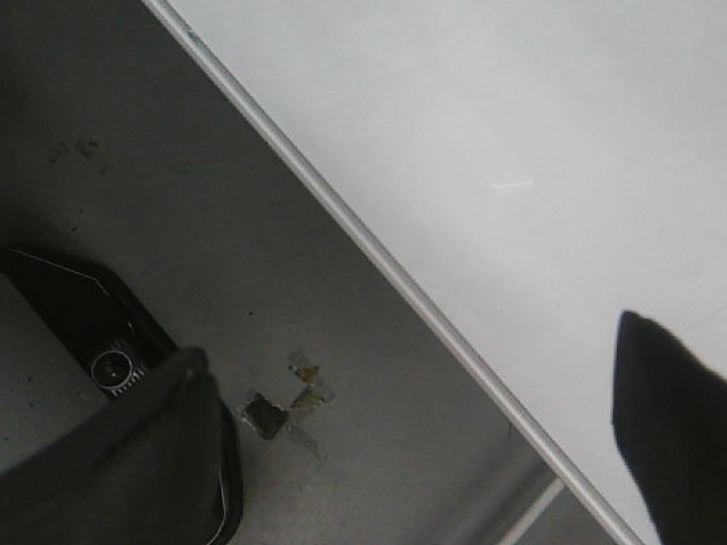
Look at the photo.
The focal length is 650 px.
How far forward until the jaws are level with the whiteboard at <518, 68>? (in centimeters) 25.7 cm
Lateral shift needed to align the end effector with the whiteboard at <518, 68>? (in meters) 0.053 m to the right
